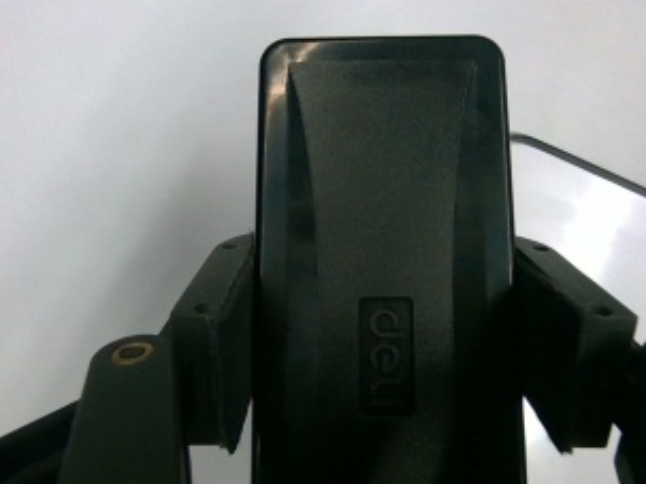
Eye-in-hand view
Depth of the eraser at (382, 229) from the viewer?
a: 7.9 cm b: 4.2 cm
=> a
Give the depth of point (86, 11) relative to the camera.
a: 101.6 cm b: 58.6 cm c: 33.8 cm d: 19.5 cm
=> d
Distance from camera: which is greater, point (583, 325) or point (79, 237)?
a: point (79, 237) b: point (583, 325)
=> a
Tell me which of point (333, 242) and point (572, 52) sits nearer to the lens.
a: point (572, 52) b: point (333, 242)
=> b
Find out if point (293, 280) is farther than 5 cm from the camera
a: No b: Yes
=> b
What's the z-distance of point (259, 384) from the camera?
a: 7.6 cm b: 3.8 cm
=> a
